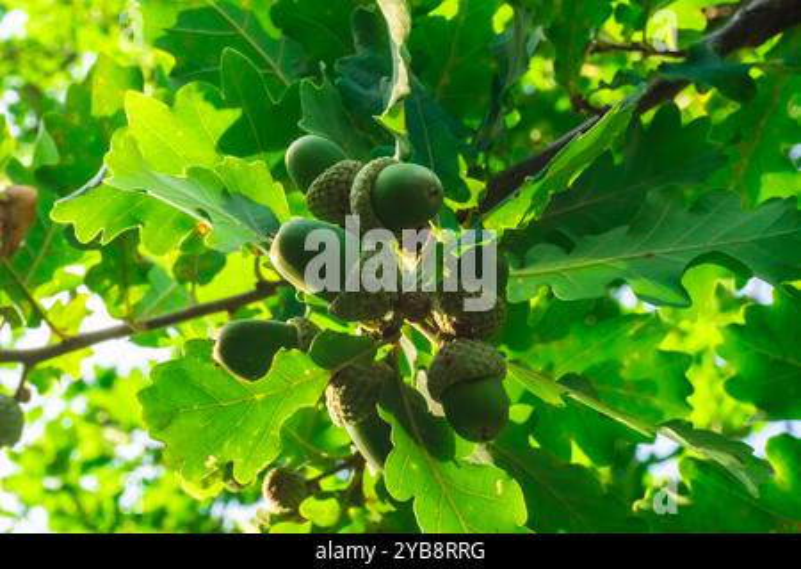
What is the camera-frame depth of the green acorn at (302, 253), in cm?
44.1
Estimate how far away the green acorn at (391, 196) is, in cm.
44.7
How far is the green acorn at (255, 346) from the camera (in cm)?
47.1
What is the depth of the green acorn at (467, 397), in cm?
45.3
